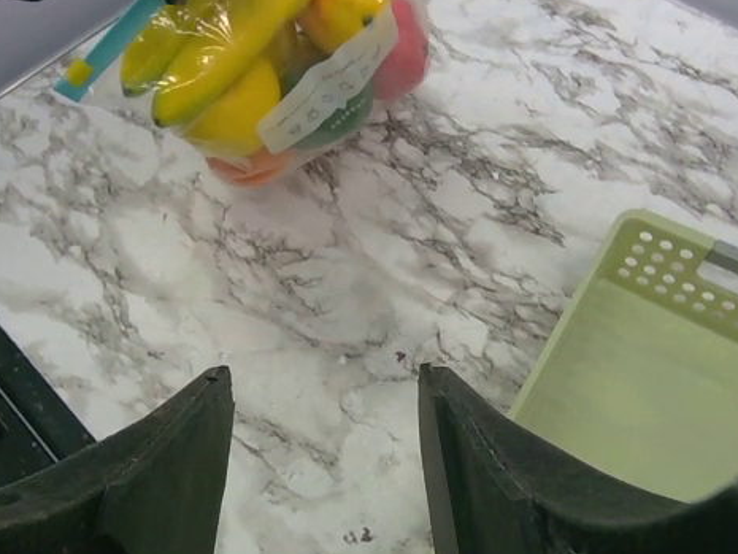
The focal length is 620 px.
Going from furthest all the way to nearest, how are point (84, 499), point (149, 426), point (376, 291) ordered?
point (376, 291), point (149, 426), point (84, 499)

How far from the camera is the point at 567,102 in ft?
2.011

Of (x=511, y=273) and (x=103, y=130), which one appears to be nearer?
(x=511, y=273)

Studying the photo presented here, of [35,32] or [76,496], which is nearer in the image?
[76,496]

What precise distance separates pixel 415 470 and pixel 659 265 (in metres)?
0.236

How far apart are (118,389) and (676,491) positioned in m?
0.423

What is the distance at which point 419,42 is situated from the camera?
490 millimetres

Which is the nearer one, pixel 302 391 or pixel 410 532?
pixel 410 532

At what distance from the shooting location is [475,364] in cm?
48.4

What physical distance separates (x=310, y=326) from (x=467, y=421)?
409mm

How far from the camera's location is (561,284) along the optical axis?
1.688 ft

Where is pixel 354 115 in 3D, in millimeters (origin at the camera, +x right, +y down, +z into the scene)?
(-11, -120, 466)

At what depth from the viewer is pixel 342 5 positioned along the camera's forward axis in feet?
1.348

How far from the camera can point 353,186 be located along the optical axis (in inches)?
22.64

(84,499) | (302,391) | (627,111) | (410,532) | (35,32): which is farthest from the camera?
(35,32)

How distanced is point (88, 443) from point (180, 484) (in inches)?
16.72

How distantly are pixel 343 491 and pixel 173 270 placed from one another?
24.2cm

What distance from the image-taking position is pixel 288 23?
0.406m

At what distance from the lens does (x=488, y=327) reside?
1.636ft

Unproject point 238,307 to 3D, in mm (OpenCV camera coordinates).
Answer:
(-109, 26, 519)

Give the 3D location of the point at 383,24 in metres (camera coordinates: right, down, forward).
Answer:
(0.009, -0.169, 0.423)

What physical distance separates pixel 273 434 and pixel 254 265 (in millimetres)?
151

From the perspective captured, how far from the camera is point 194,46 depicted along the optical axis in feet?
1.199
